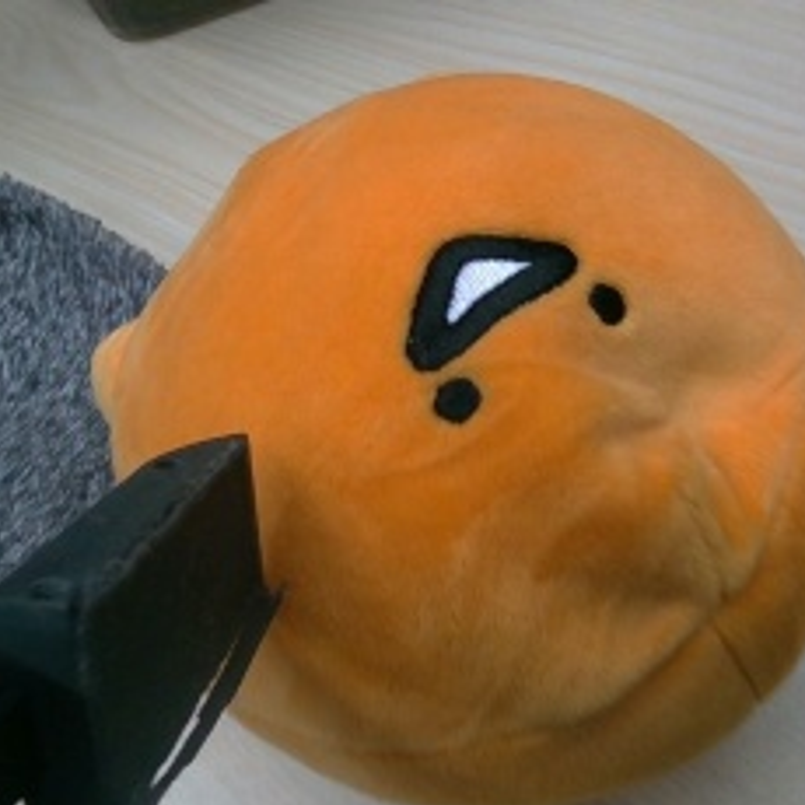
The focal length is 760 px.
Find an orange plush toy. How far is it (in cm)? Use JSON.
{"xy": [502, 456], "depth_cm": 9.3}
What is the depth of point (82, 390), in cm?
21.5
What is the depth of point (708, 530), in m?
0.10
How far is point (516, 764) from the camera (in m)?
0.10
